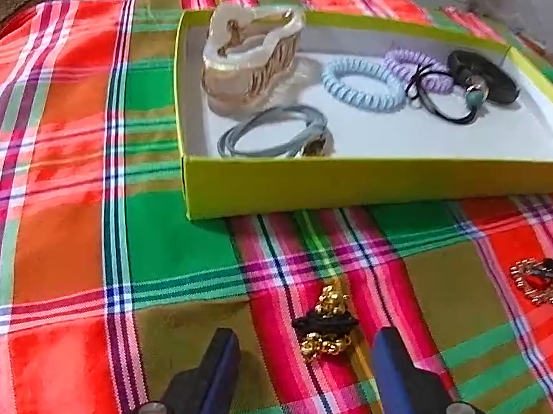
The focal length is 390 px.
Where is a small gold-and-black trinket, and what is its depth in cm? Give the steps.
Location: (327, 331)
Endpoints: (296, 333), (349, 312)
Span in pixels = √((349 - 296)² + (333 - 312)²) = 57 px
Real span ≈ 2.0 cm
Depth = focal length × real span / span in pixels = 390 × 2.0 / 57 = 13.7 cm
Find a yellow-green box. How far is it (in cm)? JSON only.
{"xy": [374, 183], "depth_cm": 16.2}
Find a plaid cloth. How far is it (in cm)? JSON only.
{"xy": [58, 246], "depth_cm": 13.6}
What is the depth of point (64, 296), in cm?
12.4
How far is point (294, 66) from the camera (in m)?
0.237
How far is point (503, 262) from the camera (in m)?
0.174
